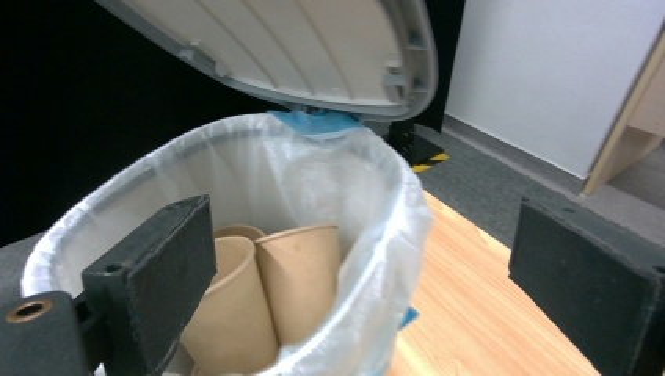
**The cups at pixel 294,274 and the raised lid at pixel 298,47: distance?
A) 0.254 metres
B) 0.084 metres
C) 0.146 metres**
C)

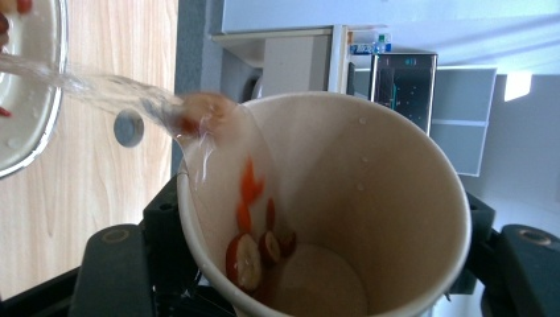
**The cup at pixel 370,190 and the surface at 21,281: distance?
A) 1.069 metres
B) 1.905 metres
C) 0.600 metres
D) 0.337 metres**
D)

